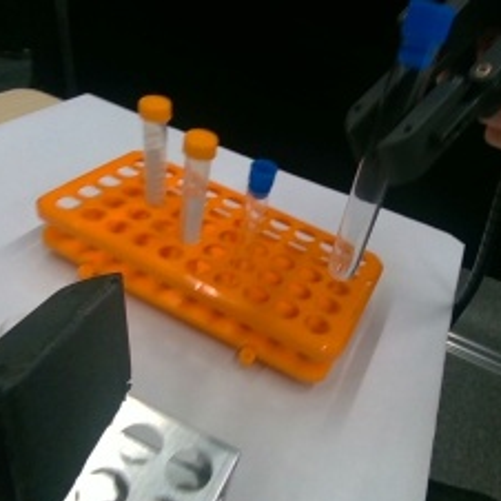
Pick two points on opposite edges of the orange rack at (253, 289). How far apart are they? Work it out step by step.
True span ~ 24.0 cm
Edges: (56, 189), (353, 328)
Span in the image = sqrt((353 - 56)**2 + (328 - 189)**2) = 328 px
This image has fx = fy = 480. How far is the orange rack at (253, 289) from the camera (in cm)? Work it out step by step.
Depth = focal length * true span / span in the image = 480 * 24.0 / 328 = 35.1 cm
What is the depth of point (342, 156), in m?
1.230
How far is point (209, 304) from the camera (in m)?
0.317
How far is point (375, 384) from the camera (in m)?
0.346
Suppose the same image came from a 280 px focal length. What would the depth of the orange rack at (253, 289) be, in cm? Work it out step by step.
Depth = focal length * true span / span in the image = 280 * 24.0 / 328 = 20.5 cm
